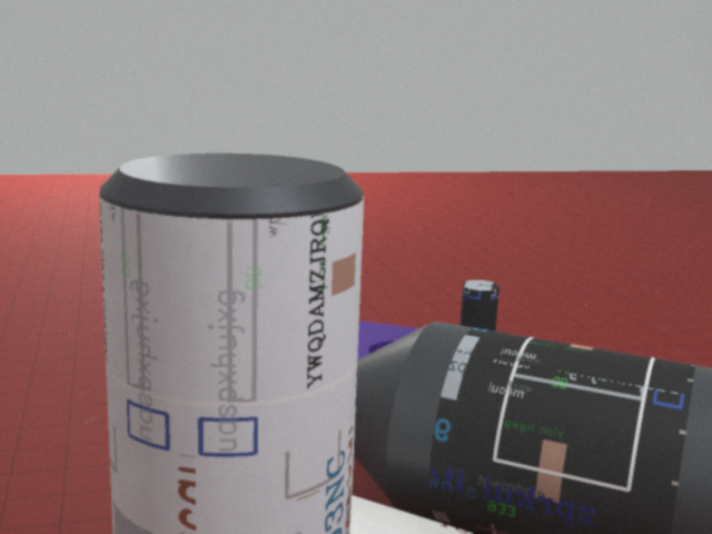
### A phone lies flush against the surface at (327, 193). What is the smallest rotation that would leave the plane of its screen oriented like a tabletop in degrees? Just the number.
45

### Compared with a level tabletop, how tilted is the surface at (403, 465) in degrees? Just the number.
85

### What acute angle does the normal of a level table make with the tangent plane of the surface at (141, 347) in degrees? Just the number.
0

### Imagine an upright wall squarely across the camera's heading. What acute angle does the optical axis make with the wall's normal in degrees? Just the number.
15

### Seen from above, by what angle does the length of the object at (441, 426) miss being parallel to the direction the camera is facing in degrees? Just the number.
67

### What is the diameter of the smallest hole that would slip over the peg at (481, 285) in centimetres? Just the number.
1.7

